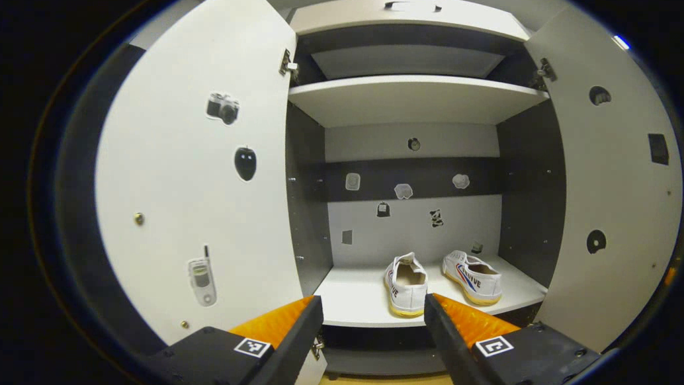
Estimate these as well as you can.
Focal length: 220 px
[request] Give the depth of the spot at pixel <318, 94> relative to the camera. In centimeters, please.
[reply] around 35.4 cm
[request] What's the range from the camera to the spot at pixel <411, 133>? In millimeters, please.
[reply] around 532 mm
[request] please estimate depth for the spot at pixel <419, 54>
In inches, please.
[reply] around 15.2 in
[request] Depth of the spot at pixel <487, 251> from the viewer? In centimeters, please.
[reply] around 48.8 cm
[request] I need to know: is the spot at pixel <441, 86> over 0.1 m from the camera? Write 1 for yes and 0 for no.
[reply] 1
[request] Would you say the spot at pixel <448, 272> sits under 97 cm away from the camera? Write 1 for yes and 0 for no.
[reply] 1
